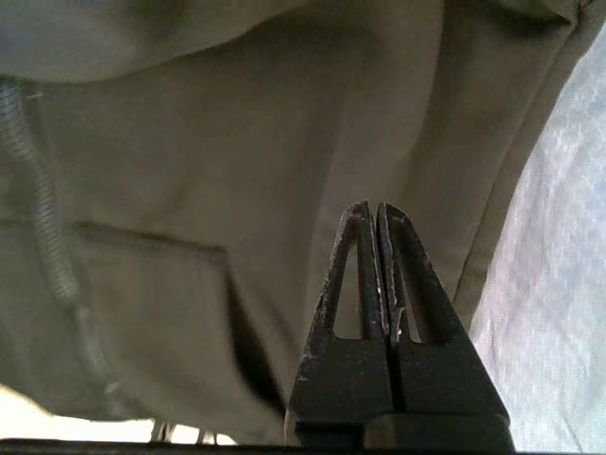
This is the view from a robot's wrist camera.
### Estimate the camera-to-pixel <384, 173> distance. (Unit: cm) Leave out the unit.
15.9

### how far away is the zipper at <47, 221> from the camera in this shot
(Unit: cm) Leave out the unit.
21.5

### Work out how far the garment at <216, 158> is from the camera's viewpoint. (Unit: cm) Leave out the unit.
17.9

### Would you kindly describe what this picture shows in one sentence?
A black two-fingered gripper is held over a dark olive-brown garment with a zipper, which is spread over a pale bluish-white surface.

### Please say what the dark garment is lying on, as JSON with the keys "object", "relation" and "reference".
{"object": "dark garment", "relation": "on", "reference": "pale bluish-white surface"}

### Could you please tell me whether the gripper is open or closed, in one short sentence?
The gripper is closed, with its two finger tips together.

